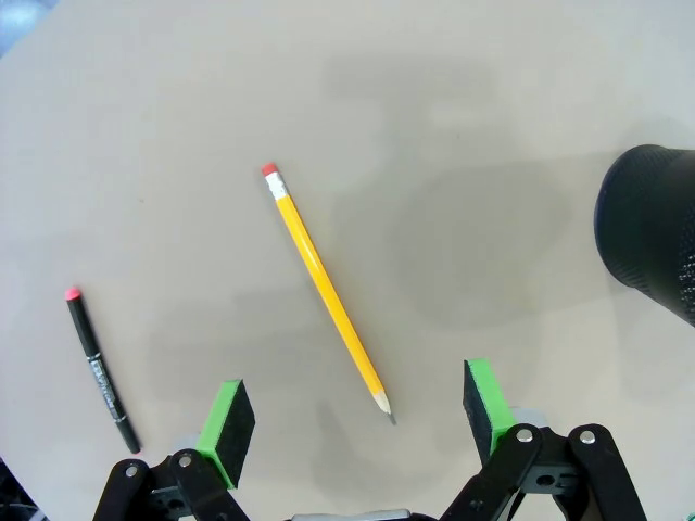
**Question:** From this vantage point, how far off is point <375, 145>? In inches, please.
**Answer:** About 7.0 in from the camera.

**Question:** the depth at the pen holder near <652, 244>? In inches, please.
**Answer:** Estimated at 5.1 in.

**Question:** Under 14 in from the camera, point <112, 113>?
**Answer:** yes

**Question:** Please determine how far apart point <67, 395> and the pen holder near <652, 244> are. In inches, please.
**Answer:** 15.4 in or so.

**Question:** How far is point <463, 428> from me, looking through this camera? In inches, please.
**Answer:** The depth is 8.7 in.

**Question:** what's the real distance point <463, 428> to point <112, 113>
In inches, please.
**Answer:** Best guess: 11.0 in.

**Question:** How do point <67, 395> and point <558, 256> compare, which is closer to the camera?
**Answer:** That's point <558, 256>.

